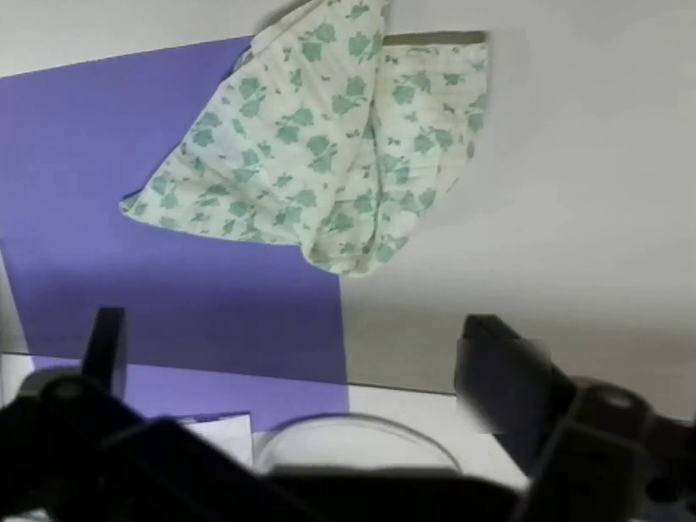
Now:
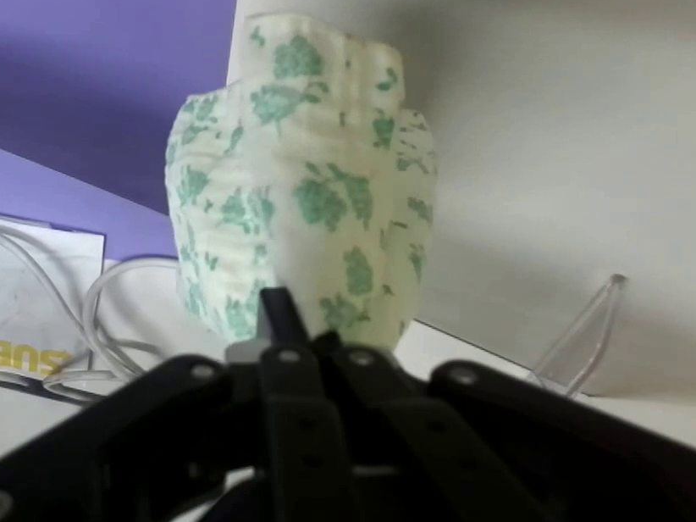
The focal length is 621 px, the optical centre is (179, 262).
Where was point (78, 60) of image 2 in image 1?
[191, 269]
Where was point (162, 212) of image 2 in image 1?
[302, 379]
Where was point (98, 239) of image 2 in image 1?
[244, 418]
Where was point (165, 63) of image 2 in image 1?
[276, 251]
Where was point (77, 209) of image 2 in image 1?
[217, 397]
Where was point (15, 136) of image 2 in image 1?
[144, 349]
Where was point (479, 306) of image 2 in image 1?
[631, 380]
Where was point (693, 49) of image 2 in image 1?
out of view
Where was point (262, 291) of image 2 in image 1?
moved
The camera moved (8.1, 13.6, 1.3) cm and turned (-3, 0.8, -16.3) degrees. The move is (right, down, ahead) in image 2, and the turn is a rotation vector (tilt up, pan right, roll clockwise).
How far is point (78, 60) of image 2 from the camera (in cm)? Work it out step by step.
In image 1: (191, 269)
Lens distortion: small
Without the rotation = (191, 269) rotated by (3, -0.8, 16.3) degrees = (185, 239)
Shift in y = 239 - 60 = 179 px
Pixels from centre = 239 - 262 = -23 px
Depth = (focal length * move down - pixels from centre * move ahead) / shift = (621 * 13.6 - (-23) * 1.3) / 179 = (8445.6 - (-29.9)) / 179 = 8475.5 / 179 = 47.3 cm
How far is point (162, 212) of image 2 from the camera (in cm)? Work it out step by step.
In image 1: (302, 379)
Lens distortion: small
Without the rotation = (302, 379) rotated by (3, -0.8, 16.3) degrees = (259, 374)
Shift in y = 374 - 212 = 162 px
Pixels from centre = 374 - 262 = 112 px
Depth = (focal length * move down - pixels from centre * move ahead) / shift = (621 * 13.6 - 112 * 1.3) / 162 = (8445.6 - 145.6) / 162 = 8300 / 162 = 51.2 cm
